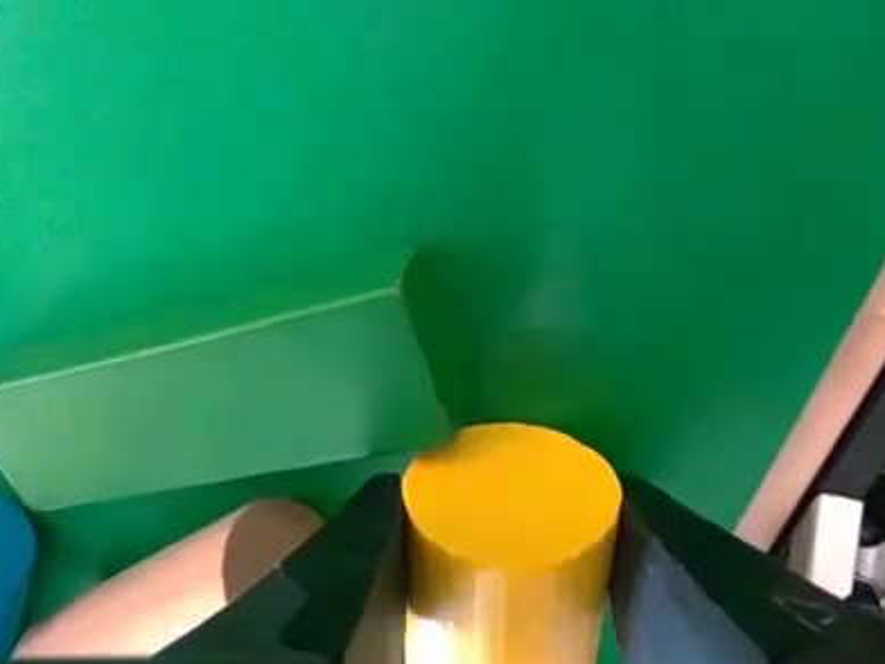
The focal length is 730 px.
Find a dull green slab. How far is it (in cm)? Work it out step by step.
Pixel: (202, 400)
Edge pixels: (183, 313), (213, 482)
Apparent span = sqrt((213 - 183)**2 + (482 - 313)**2) = 172 px
True span ~ 2.4 cm
Distance from the camera = focal length * true span / apparent span = 730 * 2.4 / 172 = 10.2 cm
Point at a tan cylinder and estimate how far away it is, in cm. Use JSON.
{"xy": [163, 586], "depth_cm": 10.9}
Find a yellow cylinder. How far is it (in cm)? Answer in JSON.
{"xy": [504, 554], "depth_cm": 8.5}
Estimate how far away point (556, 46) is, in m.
0.078
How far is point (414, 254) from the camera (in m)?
0.092
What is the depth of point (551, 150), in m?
0.084
